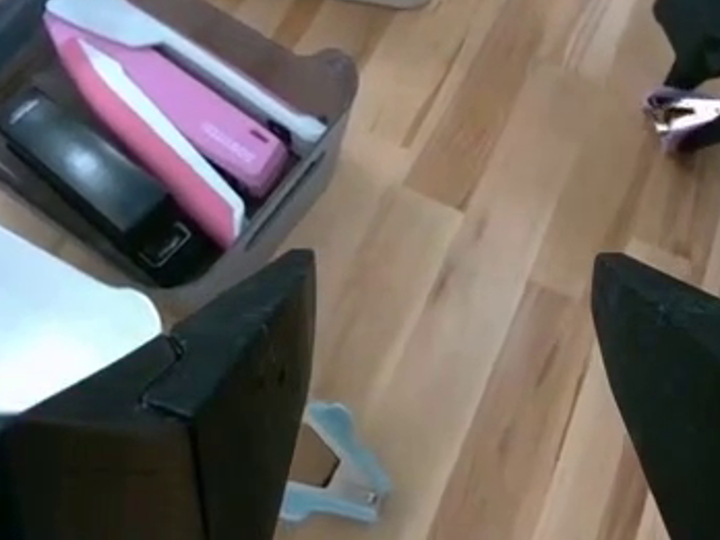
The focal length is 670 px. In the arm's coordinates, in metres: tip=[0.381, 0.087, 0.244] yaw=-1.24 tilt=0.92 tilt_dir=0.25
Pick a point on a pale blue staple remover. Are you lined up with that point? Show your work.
Pale blue staple remover: pixel (358, 478)
Where the gripper would land if it went straight down: (369, 488)
Error right in the picture ~ -0.005 m
Error up in the picture ~ 0.003 m
Picture right, in the arm's axes = (cos(yaw), sin(yaw)) = (cos(-1.24), sin(-1.24)) = (0.325, -0.946)
Picture up, in the arm's axes = (-sin(yaw), cos(yaw)) = (0.946, 0.325)
Move = error right * picture right + error up * picture up = -0.005 * (0.325, -0.946) + 0.003 * (0.946, 0.325) = (0.001, 0.006) m
Goal = tip + move = (0.381, 0.087) + (0.001, 0.006) = (0.382, 0.093) m
Length of the move = sqrt(0.001**2 + 0.006**2) = 0.006 m
Lined up (within 0.02 m)? 0.006 < 0.02, so yes
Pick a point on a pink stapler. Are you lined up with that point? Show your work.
Pink stapler: pixel (174, 110)
Where the gripper would land if it went straight down: (369, 488)
Error right in the picture ~ -0.106 m
Error up in the picture ~ 0.171 m
Picture right, in the arm's axes = (cos(yaw), sin(yaw)) = (cos(-1.24), sin(-1.24)) = (0.325, -0.946)
Picture up, in the arm's axes = (-sin(yaw), cos(yaw)) = (0.946, 0.325)
Move = error right * picture right + error up * picture up = -0.106 * (0.325, -0.946) + 0.171 * (0.946, 0.325) = (0.127, 0.156) m
Goal = tip + move = (0.381, 0.087) + (0.127, 0.156) = (0.508, 0.243) m
Length of the move = sqrt(0.127**2 + 0.156**2) = 0.201 m
Lined up (within 0.02 m)? 0.201 >= 0.02, so no
